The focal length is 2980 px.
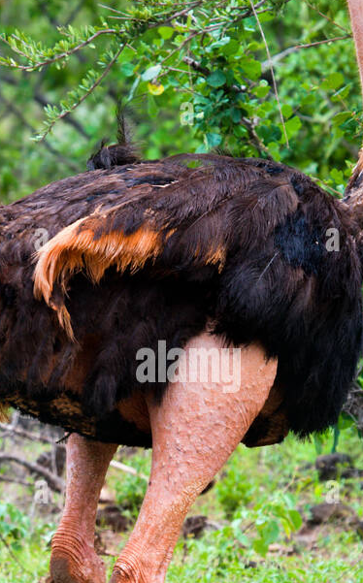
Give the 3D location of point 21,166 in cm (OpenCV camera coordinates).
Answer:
(-128, -100, 2391)

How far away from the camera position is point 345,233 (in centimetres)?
791

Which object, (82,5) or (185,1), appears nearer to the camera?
(185,1)

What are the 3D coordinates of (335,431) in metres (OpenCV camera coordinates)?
(0.56, 0.51, 10.80)

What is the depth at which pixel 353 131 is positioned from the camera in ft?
33.5

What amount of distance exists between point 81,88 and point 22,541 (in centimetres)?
416

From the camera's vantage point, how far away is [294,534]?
1374cm

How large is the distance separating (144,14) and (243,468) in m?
6.03

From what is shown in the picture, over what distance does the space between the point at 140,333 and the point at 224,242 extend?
0.34 m

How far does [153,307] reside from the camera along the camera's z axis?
24.6 ft

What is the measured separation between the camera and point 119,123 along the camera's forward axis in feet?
29.2

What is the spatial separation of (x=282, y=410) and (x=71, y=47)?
70.8 inches

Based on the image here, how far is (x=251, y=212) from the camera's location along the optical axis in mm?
7479

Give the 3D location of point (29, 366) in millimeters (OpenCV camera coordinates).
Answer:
(-384, 189, 7550)

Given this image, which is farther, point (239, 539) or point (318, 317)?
point (239, 539)

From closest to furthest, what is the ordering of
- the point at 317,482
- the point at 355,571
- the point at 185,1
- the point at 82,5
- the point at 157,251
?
the point at 157,251, the point at 185,1, the point at 355,571, the point at 317,482, the point at 82,5

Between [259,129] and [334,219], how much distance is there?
2576mm

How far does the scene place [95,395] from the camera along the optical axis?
7539 millimetres

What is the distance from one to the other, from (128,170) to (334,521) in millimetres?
6079

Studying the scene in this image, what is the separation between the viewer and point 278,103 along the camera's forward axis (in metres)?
10.2

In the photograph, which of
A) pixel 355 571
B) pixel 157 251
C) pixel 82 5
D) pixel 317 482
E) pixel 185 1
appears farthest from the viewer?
pixel 82 5

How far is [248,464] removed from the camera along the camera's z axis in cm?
1568

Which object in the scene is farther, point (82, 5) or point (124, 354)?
point (82, 5)
